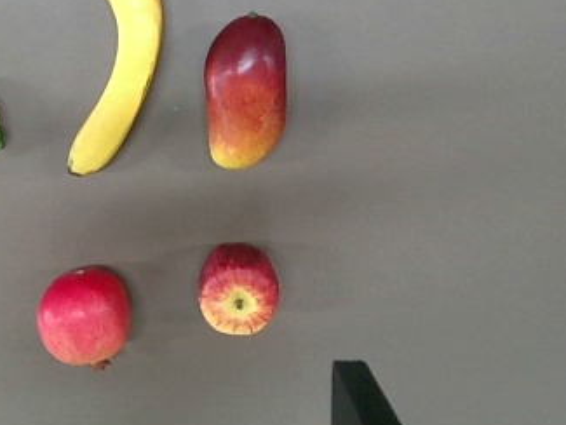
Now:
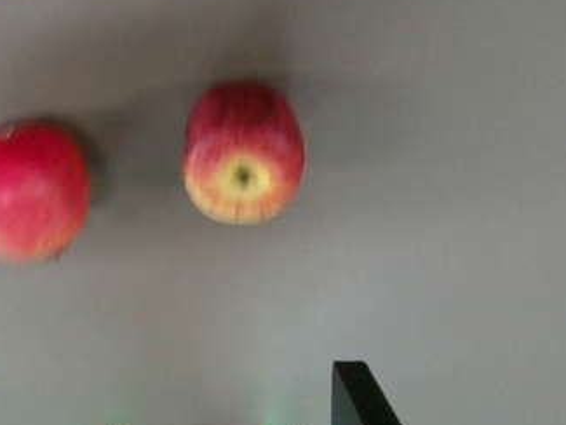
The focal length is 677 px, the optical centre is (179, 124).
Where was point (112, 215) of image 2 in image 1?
[141, 346]
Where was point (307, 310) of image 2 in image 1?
out of view
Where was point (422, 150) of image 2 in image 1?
[361, 299]
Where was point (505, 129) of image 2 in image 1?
[415, 285]
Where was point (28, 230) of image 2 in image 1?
[89, 339]
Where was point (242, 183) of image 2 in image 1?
[238, 306]
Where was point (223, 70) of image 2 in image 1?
[226, 236]
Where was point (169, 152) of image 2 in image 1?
[187, 295]
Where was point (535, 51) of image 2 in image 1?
[426, 229]
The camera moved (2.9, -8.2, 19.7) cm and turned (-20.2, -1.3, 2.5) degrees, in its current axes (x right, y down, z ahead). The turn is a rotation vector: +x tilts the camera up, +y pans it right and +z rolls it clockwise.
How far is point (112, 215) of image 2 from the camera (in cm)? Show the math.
Match in image 1: (141, 346)
Lens distortion: small
With the camera's turn undone = (141, 346) rotated by (20.2, 1.3, -2.5) degrees = (162, 101)
Disparity in y = 101 - 215 = -114 px
Pixels from centre = 101 - 124 = -23 px
Depth = (focal length * move down - pixels from centre * move ahead) / disparity = (677 * (-8.2) - (-23) * 19.7) / (-114) = (-5551.4 - (-453.1)) / (-114) = -5098.3 / (-114) = 44.7 cm
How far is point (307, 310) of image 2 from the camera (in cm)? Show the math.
Match in image 1: out of view, so can't triangulate
Depth ~ 49.4 cm
